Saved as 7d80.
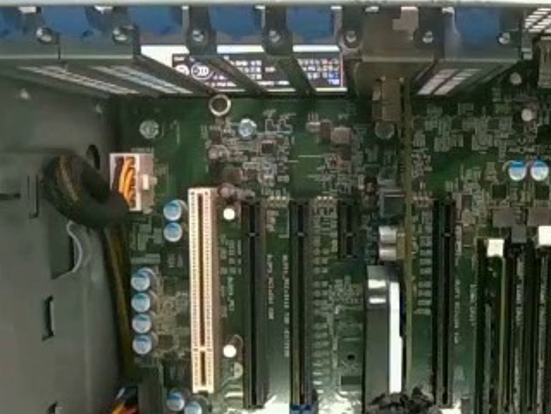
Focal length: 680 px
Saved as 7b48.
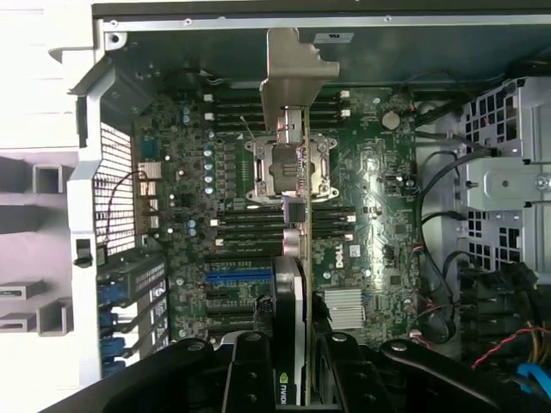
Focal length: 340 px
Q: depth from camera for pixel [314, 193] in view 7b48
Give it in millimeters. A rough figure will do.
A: 376
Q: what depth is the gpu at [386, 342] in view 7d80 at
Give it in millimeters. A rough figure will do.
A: 223
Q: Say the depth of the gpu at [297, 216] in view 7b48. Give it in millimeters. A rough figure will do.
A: 146
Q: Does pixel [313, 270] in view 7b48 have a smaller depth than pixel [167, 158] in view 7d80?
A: nope
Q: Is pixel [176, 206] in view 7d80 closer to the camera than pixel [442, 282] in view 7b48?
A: yep
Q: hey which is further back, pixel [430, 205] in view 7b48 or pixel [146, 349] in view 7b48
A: pixel [430, 205] in view 7b48
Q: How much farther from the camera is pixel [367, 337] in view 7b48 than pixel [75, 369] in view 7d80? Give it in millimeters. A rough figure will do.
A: 117
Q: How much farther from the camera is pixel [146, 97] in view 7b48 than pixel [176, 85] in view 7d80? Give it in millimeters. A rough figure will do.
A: 57
